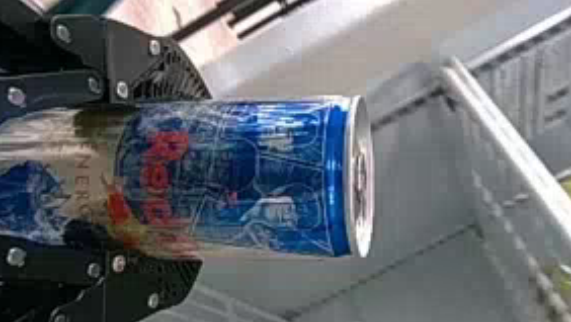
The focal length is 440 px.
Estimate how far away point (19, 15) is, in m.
0.106
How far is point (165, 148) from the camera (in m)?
0.129
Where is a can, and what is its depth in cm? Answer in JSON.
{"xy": [189, 181], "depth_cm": 12.7}
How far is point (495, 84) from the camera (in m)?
0.349
